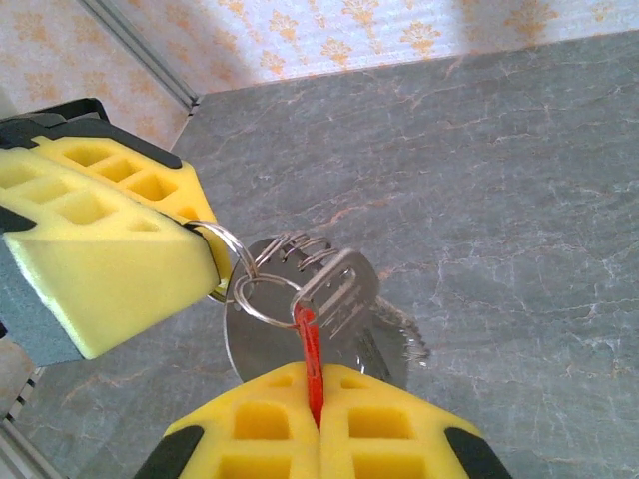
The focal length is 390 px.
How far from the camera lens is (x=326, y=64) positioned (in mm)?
669

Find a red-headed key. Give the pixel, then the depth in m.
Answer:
[312, 349], 0.077 m

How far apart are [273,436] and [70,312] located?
0.169ft

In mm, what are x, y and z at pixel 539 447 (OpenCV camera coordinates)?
(170, 166, 303)

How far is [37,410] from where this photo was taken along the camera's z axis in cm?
60.6

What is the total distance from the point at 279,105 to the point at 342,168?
23.3 cm

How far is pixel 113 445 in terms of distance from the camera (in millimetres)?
502

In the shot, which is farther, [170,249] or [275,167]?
[275,167]

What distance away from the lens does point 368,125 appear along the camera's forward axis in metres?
0.571

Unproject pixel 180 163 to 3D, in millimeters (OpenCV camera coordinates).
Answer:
(-43, -22, 116)

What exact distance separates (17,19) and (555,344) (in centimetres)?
89.8

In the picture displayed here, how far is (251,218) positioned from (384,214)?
0.215m

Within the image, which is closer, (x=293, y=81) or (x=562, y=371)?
(x=562, y=371)

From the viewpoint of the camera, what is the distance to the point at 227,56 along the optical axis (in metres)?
0.748

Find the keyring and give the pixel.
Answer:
(262, 300)

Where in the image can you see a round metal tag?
[251, 344]

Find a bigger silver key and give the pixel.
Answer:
(344, 291)

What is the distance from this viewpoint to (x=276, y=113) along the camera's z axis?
69.4cm

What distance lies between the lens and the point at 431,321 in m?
0.390

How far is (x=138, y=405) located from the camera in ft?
1.690

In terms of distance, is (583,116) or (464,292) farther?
(583,116)
